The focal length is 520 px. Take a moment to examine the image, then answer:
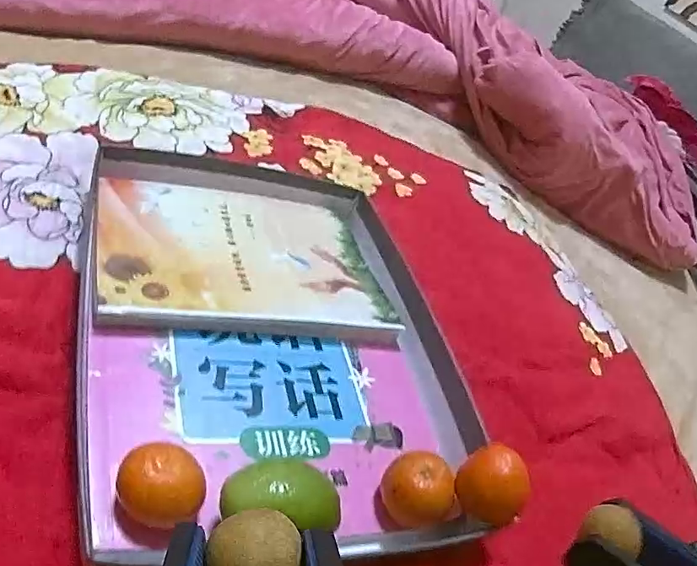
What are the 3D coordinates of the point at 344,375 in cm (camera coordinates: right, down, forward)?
(-0.2, 5.8, 32.2)

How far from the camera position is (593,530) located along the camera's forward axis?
0.15m

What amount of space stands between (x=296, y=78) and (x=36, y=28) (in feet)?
1.20

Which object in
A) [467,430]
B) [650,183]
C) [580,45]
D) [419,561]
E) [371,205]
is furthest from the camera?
[580,45]

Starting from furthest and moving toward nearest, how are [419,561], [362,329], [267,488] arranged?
[362,329] → [419,561] → [267,488]

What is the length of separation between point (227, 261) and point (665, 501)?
0.43 m

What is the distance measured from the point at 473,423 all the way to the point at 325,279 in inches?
5.62

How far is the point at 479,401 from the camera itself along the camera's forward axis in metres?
0.36

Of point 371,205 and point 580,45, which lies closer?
point 371,205

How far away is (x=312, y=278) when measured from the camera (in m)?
0.37

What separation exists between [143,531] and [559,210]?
2.574 feet

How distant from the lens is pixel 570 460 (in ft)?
1.23

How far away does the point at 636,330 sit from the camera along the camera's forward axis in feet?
2.03

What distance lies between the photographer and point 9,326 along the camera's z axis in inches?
9.17

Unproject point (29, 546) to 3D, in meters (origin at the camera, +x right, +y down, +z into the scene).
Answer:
(-0.132, 0.105, 0.166)

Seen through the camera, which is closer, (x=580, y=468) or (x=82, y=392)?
(x=82, y=392)

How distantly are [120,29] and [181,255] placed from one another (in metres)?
0.46

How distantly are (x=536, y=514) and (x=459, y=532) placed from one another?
0.10 m

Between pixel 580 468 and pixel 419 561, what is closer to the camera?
pixel 419 561

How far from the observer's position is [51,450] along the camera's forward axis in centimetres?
20.4

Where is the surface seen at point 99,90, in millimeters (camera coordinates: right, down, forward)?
(-227, -200, 444)

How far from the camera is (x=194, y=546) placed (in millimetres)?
97

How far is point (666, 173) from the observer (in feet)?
3.54
